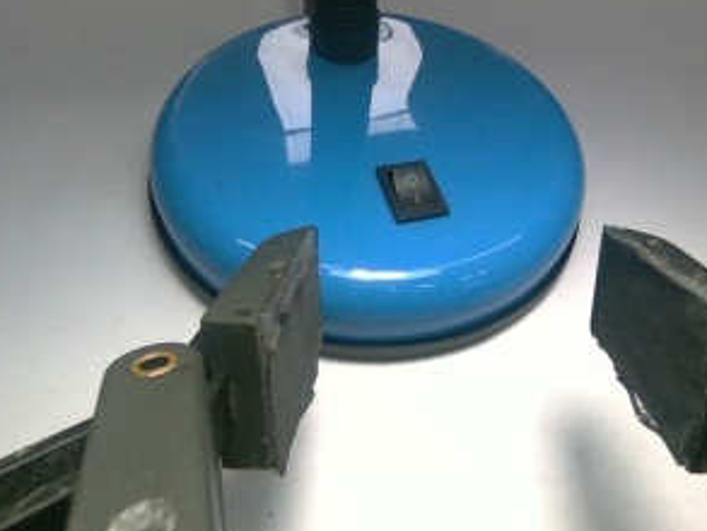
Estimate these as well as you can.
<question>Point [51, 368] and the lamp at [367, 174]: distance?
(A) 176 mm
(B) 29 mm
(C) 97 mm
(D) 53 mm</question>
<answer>(C)</answer>
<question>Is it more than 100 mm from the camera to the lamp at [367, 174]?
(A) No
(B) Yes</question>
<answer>(B)</answer>
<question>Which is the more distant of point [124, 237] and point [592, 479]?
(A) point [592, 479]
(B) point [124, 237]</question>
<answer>(B)</answer>
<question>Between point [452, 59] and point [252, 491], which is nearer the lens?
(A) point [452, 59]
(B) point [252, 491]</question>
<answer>(B)</answer>
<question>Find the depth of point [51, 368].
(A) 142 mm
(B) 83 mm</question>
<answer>(A)</answer>
